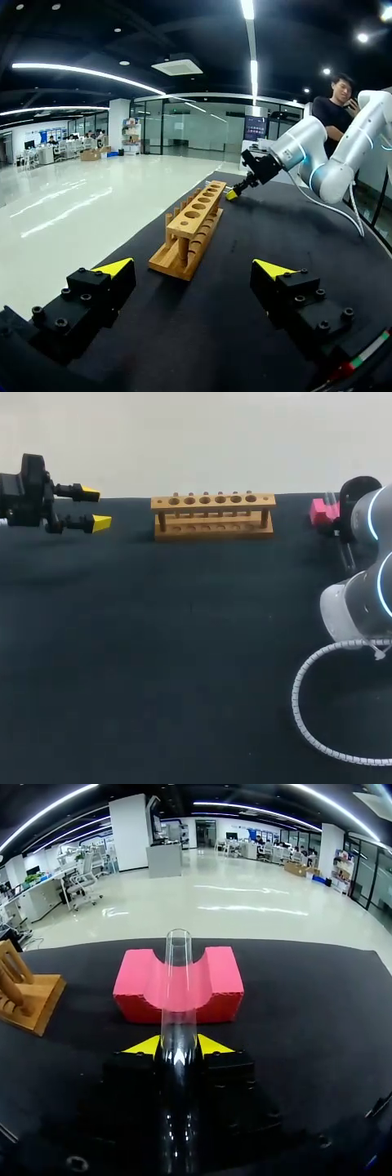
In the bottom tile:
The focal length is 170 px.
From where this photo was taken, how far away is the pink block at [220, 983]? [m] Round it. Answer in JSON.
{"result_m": 0.10}
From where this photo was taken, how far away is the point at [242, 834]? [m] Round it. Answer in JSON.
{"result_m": 4.42}
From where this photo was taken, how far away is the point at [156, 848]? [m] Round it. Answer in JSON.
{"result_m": 2.59}
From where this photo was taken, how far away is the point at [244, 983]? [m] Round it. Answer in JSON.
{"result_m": 0.15}
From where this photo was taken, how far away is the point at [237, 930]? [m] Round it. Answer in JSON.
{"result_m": 1.71}
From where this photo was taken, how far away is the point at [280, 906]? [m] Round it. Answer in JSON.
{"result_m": 2.19}
